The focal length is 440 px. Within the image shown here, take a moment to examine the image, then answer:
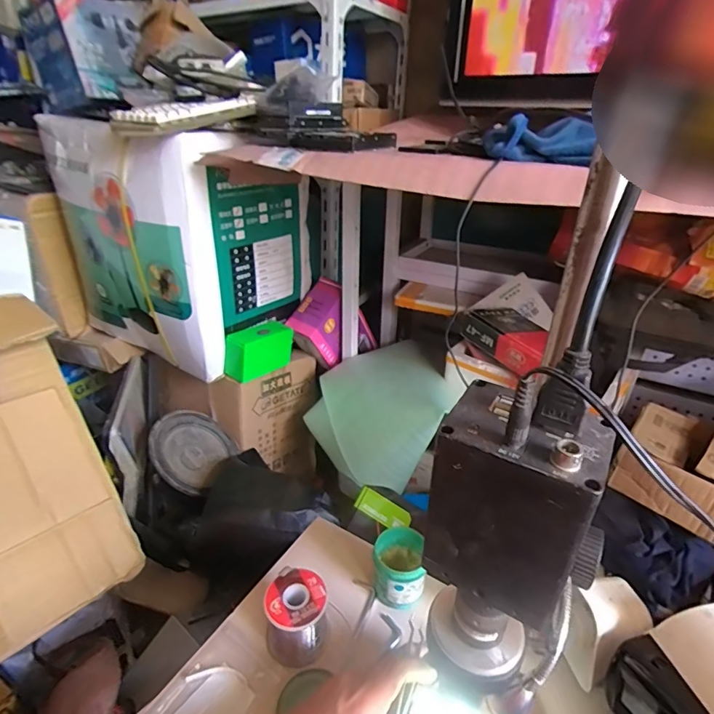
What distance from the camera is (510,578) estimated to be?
7.94 inches

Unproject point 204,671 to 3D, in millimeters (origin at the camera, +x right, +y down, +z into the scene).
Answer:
(-154, 318, 445)

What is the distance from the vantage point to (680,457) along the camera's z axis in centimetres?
83.9

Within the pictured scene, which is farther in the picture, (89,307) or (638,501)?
(89,307)

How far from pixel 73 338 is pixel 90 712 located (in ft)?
3.02

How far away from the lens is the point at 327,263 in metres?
1.20

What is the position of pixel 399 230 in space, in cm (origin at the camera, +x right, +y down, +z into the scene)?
(11.6, -34.3, 119.5)

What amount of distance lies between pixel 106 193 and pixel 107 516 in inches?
23.74

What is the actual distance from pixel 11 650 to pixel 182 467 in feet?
1.31

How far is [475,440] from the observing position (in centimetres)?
18.4

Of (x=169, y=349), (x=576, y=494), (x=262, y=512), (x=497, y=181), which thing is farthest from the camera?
(x=169, y=349)

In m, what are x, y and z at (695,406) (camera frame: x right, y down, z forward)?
(0.924, 0.136, 1.201)

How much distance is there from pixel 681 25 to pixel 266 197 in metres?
0.85

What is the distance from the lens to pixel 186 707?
1.378 feet

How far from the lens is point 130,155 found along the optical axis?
78.9 centimetres

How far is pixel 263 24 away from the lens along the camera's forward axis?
3.415ft

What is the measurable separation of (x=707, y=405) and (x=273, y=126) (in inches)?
50.74

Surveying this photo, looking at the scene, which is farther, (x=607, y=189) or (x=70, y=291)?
(x=70, y=291)

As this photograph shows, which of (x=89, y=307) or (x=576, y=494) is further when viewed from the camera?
(x=89, y=307)

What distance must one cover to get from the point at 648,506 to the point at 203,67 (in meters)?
1.19

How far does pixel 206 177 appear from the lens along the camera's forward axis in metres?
0.79

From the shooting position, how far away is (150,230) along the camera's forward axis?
2.691ft

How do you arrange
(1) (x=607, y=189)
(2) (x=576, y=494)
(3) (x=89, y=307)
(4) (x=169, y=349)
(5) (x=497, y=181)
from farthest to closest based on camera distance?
(3) (x=89, y=307), (4) (x=169, y=349), (5) (x=497, y=181), (1) (x=607, y=189), (2) (x=576, y=494)
